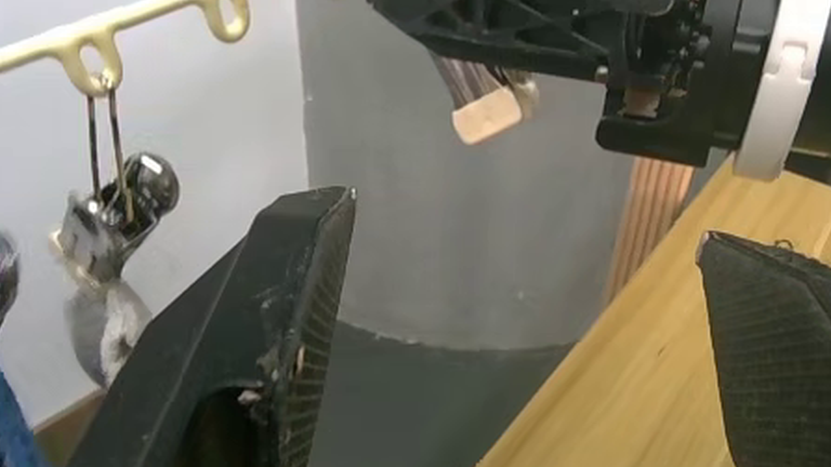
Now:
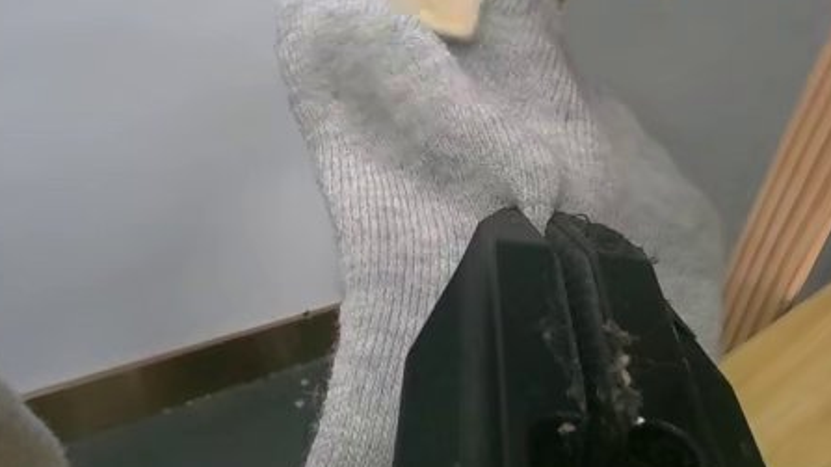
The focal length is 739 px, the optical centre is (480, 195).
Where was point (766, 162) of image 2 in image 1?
hidden
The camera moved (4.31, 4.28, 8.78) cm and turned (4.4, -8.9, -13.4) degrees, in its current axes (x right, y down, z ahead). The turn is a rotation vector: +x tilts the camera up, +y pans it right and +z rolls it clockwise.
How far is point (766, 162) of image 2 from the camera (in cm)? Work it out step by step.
Match in image 1: hidden, so can't triangulate
Depth: about 45.8 cm
